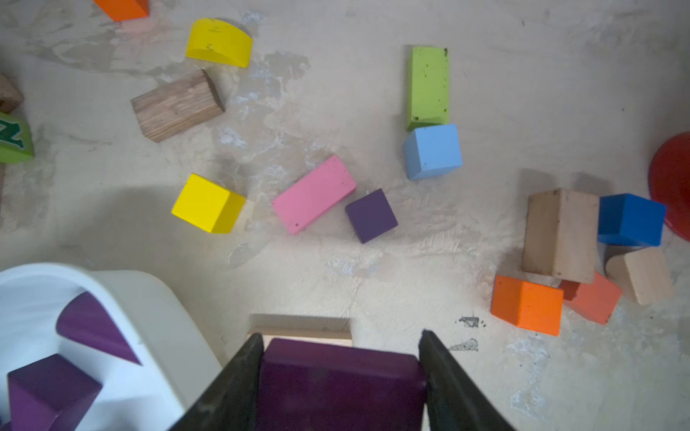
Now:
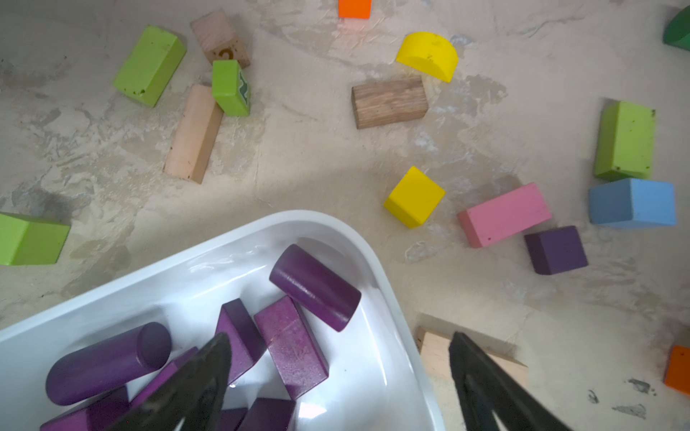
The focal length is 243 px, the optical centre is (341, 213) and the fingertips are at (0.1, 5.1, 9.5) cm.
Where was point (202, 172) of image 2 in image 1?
out of view
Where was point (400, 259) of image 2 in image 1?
[224, 266]
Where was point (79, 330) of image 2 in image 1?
out of view
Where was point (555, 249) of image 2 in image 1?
[364, 217]
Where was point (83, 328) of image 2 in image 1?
out of view
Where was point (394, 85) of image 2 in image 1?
[175, 87]
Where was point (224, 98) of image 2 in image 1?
out of view
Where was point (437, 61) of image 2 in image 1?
[219, 49]
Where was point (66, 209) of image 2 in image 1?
out of view
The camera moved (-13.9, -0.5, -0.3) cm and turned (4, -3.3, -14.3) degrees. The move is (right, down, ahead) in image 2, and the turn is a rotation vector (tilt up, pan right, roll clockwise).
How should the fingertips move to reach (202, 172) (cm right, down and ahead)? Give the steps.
Same point in image 1: out of view, so can't triangulate
Depth ≈ 20.7 cm
Right of the camera ≈ -11.8 cm
Down from the camera ≈ -3.3 cm
From the fingertips = (right, down, depth) − fingertips = (-11.8, -3.3, 20.7) − (0.1, 5.1, 9.5) = (-11.9, -8.4, 11.2) cm
Between the fingers? no
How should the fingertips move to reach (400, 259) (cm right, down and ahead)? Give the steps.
Same point in image 1: (224, 266)
Lens distortion: small
With the camera's turn undone = (224, 266) rotated by (-4, 3.3, 14.3) degrees = (228, 254)
Parallax in x = 228 − 400 = -172 px
Pixels from centre = 228 − 341 = -113 px
Depth = (focal length × move right − pixels from centre × move ahead) ÷ parallax = (243 × (-13.9) − (-113) × (-0.3)) ÷ (-172) = (-3377.7 − 33.9) ÷ (-172) = -3411.6 ÷ (-172) = 19.8 cm
Right of the camera ≈ 4.8 cm
Down from the camera ≈ 3.5 cm
From the fingertips = (right, down, depth) − fingertips = (4.8, 3.5, 19.8) − (0.1, 5.1, 9.5) = (4.7, -1.6, 10.3) cm
Between the fingers? no
